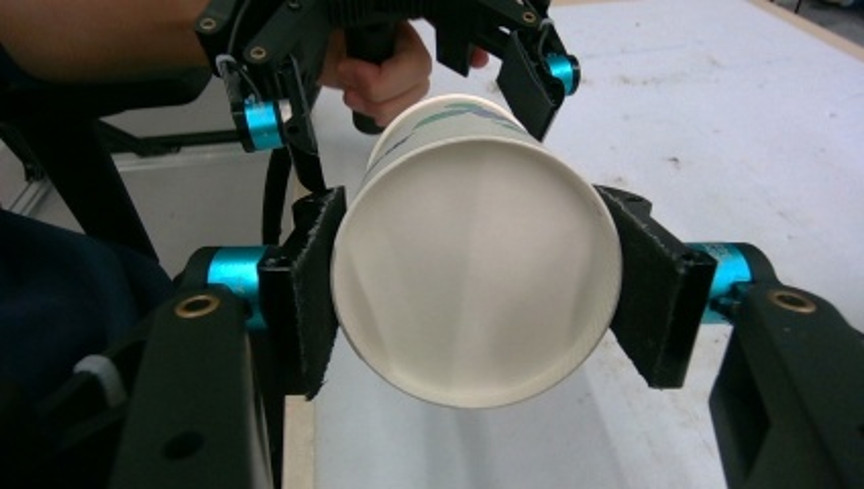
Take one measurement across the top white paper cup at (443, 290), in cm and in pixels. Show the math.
Physical span ~ 5.6 cm
Edge pixels: (373, 369), (560, 161)
Apparent span = sqrt((560 - 373)**2 + (369 - 161)**2) = 280 px
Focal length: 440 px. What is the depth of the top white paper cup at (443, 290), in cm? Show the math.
Distance = focal length * physical span / apparent span = 440 * 5.6 / 280 = 8.8 cm
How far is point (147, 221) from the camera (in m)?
1.185
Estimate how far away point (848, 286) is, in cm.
24.0
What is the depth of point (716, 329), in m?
0.225
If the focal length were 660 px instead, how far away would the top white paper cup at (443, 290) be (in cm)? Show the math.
Distance = focal length * physical span / apparent span = 660 * 5.6 / 280 = 13.2 cm
